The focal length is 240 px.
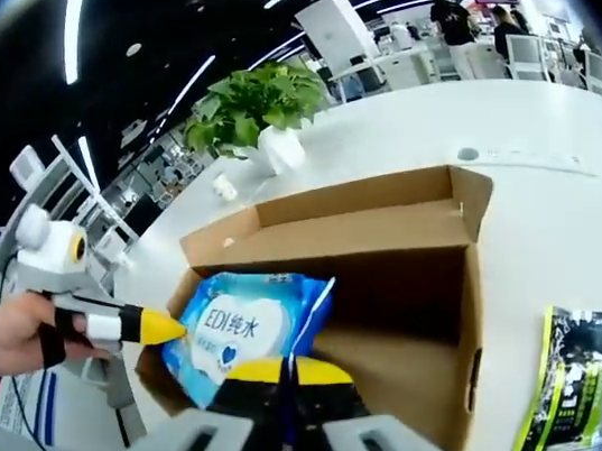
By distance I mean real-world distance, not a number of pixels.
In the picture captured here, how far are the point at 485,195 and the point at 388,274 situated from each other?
0.085 metres

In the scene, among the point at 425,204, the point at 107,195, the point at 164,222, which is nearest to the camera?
the point at 425,204

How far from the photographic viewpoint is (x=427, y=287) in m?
0.143

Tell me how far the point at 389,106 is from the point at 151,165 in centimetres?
595.8

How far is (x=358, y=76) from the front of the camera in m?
3.476

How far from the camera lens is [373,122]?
591 mm

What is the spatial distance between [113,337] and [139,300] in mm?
519

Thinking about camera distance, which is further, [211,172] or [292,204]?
[211,172]

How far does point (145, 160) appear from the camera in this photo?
4.814 m

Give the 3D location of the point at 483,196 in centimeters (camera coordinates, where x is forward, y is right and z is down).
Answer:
(11.3, 11.2, -2.0)

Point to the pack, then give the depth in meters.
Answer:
(244, 333), 0.134 meters

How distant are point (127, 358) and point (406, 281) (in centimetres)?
55.2

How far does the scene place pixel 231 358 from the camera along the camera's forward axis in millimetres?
124

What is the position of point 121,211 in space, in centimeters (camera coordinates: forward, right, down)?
(461.3, -439.2, -45.3)

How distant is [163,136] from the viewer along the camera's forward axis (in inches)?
193.91

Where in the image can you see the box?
[413,238]

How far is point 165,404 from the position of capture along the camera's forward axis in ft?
0.464

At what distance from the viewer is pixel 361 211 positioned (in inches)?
11.66

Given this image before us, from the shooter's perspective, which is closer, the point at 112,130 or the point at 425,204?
the point at 425,204
